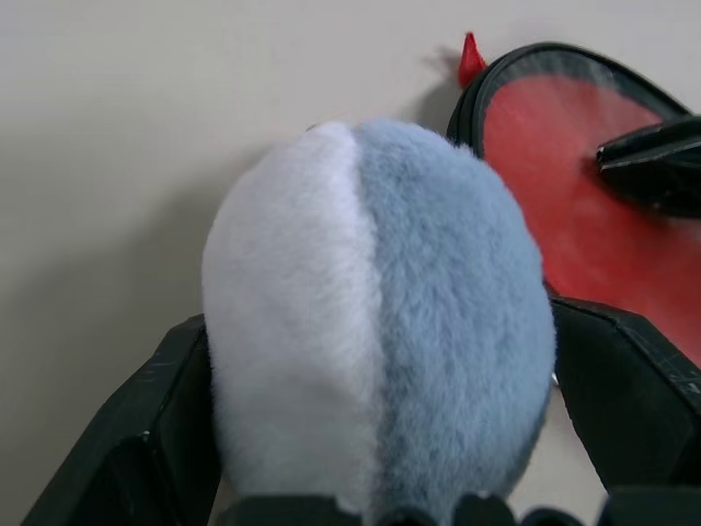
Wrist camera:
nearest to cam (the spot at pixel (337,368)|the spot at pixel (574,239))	The spot at pixel (337,368)
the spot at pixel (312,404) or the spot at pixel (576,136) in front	The spot at pixel (312,404)
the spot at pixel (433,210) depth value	0.068 meters
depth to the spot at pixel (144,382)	0.066 meters
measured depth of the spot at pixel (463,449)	0.061 meters
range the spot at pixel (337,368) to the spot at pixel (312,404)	0.006 meters
